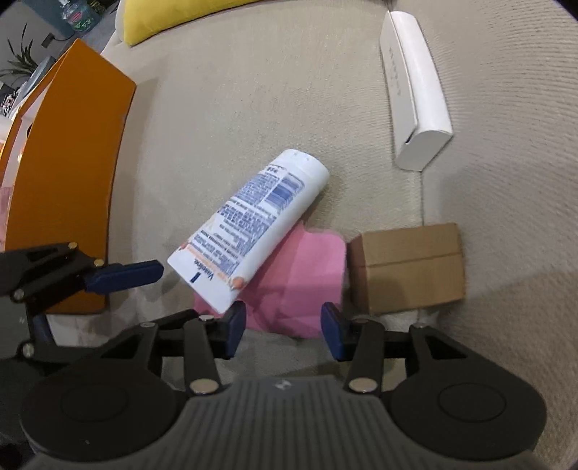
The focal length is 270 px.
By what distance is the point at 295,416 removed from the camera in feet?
0.160

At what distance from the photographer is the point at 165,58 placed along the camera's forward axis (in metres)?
0.284

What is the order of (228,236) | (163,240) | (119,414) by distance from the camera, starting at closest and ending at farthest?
(119,414), (228,236), (163,240)

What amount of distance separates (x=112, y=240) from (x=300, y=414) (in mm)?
275

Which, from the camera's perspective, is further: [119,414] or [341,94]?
[341,94]

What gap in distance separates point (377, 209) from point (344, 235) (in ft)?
0.095

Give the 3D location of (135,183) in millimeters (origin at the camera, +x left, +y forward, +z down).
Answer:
(154, 251, -68)

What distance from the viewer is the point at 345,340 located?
3.59 inches

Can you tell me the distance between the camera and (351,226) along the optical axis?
17.9cm

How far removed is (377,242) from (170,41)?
1.308ft

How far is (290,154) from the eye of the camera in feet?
0.551

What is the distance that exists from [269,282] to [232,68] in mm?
225

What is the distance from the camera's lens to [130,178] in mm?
255

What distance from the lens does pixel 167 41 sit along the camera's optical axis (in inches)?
11.57

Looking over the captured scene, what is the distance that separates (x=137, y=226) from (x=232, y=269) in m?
0.150

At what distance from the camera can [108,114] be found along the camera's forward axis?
0.807ft

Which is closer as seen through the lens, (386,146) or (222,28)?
(386,146)

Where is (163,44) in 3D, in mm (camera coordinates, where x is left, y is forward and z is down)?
(180, 295, -303)

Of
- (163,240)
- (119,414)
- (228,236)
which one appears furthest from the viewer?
(163,240)

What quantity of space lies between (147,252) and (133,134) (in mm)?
152

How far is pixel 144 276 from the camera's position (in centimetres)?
17.4

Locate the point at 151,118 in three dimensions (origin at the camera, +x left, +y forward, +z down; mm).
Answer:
(152, 264, -150)

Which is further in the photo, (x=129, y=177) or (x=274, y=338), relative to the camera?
(x=129, y=177)
